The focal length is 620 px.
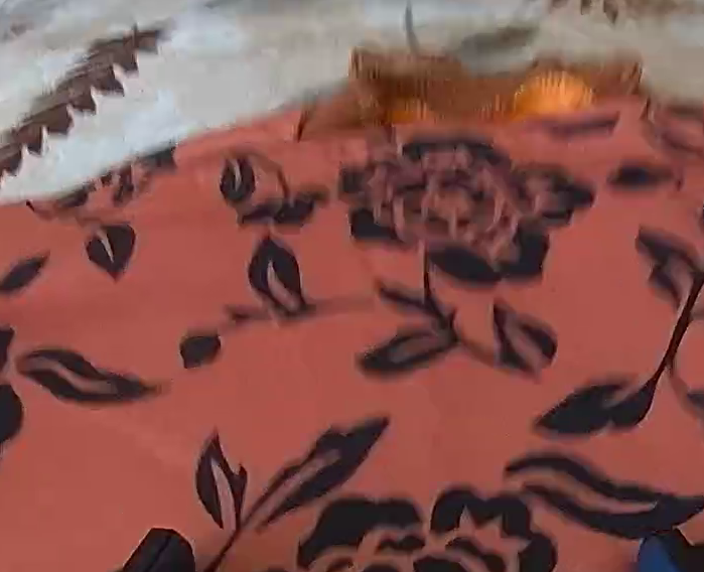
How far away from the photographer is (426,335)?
0.15 metres

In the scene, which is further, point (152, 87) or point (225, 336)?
point (152, 87)

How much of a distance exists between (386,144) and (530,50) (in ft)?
0.43

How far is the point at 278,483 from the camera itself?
0.416 feet

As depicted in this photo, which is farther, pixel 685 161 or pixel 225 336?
pixel 685 161

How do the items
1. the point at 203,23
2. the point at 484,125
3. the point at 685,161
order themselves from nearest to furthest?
the point at 685,161, the point at 484,125, the point at 203,23

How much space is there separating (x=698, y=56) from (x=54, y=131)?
0.34 meters

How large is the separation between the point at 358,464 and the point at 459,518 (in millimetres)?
25

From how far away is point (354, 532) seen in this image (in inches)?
4.64

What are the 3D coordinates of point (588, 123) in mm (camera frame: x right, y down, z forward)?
(87, -63, 215)

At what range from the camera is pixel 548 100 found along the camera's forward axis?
0.23 m

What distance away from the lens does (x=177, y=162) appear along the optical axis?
226 mm

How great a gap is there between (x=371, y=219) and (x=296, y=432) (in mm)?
74

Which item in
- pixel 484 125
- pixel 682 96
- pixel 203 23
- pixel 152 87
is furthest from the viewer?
pixel 203 23

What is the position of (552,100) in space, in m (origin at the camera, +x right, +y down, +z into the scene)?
(0.079, -0.077, 0.234)

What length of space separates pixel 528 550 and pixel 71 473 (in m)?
0.11

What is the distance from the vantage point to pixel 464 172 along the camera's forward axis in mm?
198

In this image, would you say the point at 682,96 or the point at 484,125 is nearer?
the point at 484,125

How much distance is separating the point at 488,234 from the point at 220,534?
110 millimetres

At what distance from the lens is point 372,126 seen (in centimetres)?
22.8

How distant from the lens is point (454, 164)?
201 millimetres

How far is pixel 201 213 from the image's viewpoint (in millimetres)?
198

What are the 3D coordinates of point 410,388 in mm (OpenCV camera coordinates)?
(13, 24, 141)
